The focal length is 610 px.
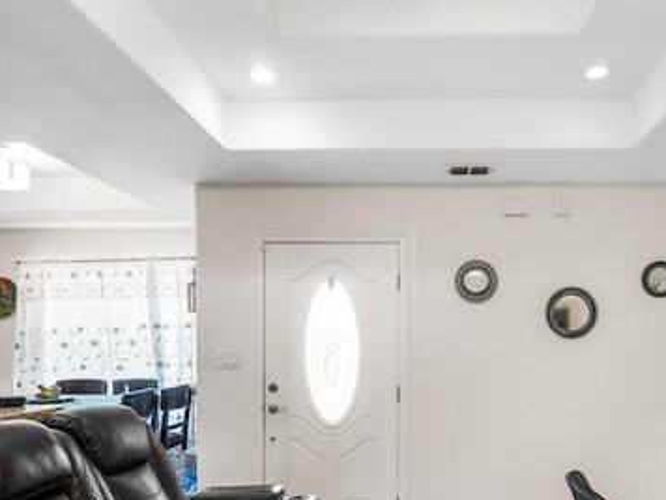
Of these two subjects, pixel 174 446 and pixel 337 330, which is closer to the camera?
pixel 337 330

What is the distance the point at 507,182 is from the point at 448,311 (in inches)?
37.7

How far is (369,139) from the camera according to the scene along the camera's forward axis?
352 cm

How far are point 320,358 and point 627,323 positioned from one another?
209cm

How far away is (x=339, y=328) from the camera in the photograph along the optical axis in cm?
415

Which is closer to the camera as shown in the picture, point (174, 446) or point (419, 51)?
point (419, 51)

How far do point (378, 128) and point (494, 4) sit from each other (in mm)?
996

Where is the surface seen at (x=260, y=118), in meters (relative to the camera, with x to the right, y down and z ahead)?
(-0.39, -0.73, 3.63)

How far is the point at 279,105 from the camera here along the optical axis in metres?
3.64

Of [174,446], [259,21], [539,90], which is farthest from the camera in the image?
[174,446]

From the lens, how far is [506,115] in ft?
11.3

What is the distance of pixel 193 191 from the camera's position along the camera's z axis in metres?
4.83

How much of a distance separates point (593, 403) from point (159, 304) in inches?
177

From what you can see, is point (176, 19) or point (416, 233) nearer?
point (176, 19)

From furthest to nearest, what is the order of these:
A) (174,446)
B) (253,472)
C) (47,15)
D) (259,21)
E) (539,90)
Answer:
(174,446) > (253,472) > (539,90) > (259,21) > (47,15)

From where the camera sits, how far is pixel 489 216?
13.4 ft

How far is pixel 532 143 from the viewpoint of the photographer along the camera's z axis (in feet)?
11.2

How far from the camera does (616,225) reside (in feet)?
13.0

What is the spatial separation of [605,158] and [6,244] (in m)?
6.03

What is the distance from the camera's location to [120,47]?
2446 millimetres

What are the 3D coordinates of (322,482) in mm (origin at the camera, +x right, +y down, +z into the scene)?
(-63, 1565, 4033)

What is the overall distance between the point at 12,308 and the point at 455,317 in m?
4.94

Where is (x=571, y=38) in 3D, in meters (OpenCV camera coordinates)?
(1.07, -0.94, 2.71)
